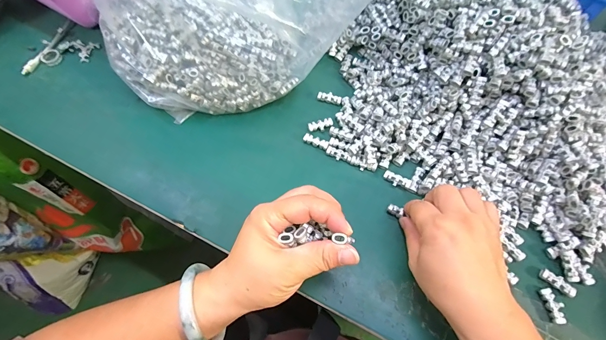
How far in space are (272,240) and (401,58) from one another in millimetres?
293

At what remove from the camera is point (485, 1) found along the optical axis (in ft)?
1.13

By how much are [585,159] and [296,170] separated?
291mm

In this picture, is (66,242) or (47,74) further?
(66,242)

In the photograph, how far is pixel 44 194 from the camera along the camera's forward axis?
0.60 meters

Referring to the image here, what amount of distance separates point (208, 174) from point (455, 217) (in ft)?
0.83

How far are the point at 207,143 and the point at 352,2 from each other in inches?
11.06

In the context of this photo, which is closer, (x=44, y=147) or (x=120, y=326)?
(x=120, y=326)

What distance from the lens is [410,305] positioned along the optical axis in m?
0.29

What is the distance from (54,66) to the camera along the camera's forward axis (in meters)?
0.41

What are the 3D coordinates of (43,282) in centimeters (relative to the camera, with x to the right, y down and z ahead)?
(-69.1, 29.9, 81.4)

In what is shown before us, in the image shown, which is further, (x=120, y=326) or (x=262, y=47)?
(x=262, y=47)

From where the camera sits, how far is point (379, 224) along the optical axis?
1.049 ft

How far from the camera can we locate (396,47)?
0.39m

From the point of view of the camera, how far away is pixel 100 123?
14.44 inches

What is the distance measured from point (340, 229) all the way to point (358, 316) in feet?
0.38

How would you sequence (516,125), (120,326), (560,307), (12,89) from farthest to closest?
(12,89) > (516,125) > (560,307) > (120,326)

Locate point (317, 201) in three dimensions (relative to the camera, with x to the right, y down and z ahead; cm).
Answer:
(1.1, 2.4, 22.7)

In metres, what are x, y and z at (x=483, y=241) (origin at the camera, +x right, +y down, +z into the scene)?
(0.144, 0.057, 0.243)

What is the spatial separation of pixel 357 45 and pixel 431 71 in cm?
10.8

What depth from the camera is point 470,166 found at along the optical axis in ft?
1.05

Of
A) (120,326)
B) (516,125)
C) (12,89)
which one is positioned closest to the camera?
(120,326)

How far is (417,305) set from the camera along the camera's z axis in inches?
11.39
